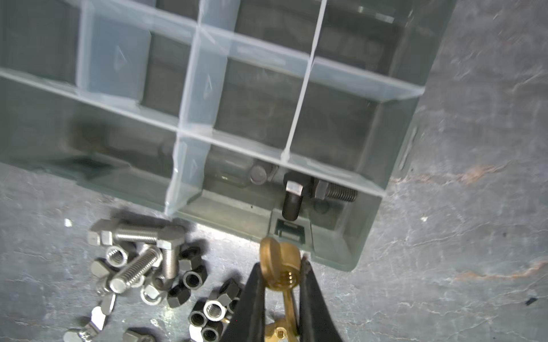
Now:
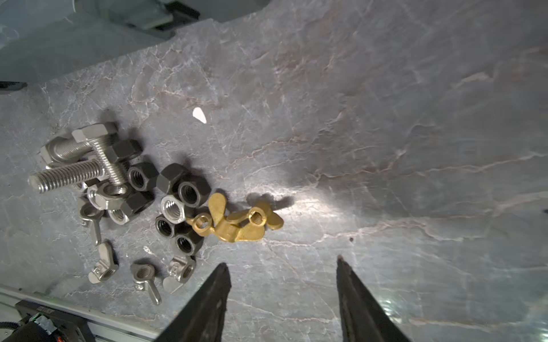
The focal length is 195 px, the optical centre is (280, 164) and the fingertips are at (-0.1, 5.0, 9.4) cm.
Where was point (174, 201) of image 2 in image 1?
[219, 306]
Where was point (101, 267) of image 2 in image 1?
[91, 330]
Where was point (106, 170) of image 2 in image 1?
[166, 267]
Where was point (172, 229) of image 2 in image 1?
[205, 322]
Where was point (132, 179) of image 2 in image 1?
[186, 279]
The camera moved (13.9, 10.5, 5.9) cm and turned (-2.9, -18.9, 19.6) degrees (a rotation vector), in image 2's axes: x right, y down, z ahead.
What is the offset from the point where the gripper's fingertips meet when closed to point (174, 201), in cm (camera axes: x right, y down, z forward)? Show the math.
Match in image 1: (219, 306)
Lens distortion: small
With the camera's turn undone = (219, 306) rotated by (2.9, 18.9, -19.6) degrees = (332, 292)
Parallax in x = 332 − 174 = 158 px
Pixels from centre = 332 − 280 = 52 px
Depth = (focal length × move right − pixels from centre × move ahead) ÷ parallax = (195 × 13.9 − 52 × 5.9) ÷ 158 = (2710.5 − 306.8) ÷ 158 = 2403.7 ÷ 158 = 15.2 cm
Right of the camera ≈ -8.4 cm
Down from the camera ≈ 2.7 cm
Offset = (right, down, depth) − fingertips = (-8.4, 2.7, 15.2) − (-0.1, 5.0, 9.4) = (-8.3, -2.3, 5.8) cm
Between the fingers? no
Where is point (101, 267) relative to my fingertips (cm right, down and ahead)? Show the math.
Match in image 1: (91, 330)
Lens distortion: small
With the camera's turn undone = (91, 330) rotated by (2.9, 18.9, -19.6) degrees = (239, 321)
Parallax in x = 239 − 101 = 138 px
Pixels from centre = 239 − 280 = -41 px
Depth = (focal length × move right − pixels from centre × move ahead) ÷ parallax = (195 × 13.9 − (-41) × 5.9) ÷ 138 = (2710.5 − (-241.9)) ÷ 138 = 2952.4 ÷ 138 = 21.4 cm
Right of the camera ≈ -19.9 cm
Down from the camera ≈ 10.7 cm
Offset = (right, down, depth) − fingertips = (-19.9, 10.7, 21.4) − (-0.1, 5.0, 9.4) = (-19.8, 5.7, 12.0) cm
Between the fingers? no
